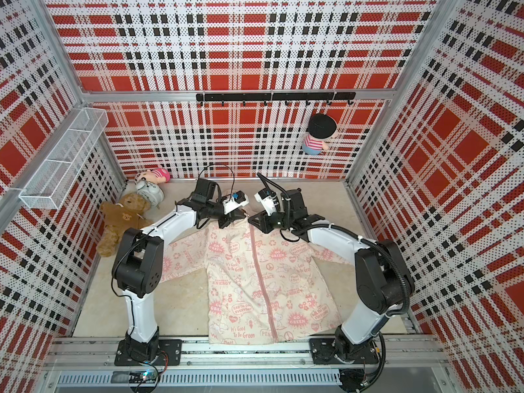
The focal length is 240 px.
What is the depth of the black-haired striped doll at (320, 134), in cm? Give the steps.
True size ≈ 16.5 cm
Opposite edges: (315, 154), (325, 113)
Apparent size = sqrt((325 - 315)^2 + (154 - 113)^2) = 42 px
Depth = focal length * true size / apparent size = 240 * 16.5 / 42 = 94.3 cm
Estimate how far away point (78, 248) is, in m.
0.915
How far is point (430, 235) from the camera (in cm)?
78.8
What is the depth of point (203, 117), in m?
1.014
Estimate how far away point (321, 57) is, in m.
0.829
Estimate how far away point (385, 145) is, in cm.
100.9
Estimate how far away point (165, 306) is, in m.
0.844
